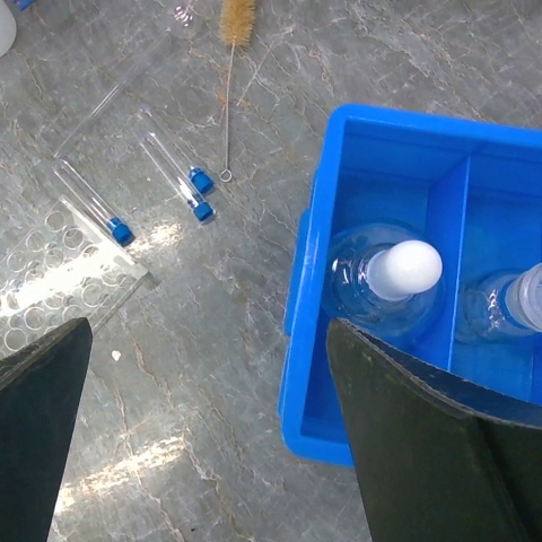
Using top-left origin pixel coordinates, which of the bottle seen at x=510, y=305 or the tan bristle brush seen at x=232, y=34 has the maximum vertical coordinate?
The bottle
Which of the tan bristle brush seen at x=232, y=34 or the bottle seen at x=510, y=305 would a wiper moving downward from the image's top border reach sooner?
The tan bristle brush
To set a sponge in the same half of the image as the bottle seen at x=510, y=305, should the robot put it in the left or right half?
Right
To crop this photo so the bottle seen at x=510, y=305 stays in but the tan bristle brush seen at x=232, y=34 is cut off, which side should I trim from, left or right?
Left
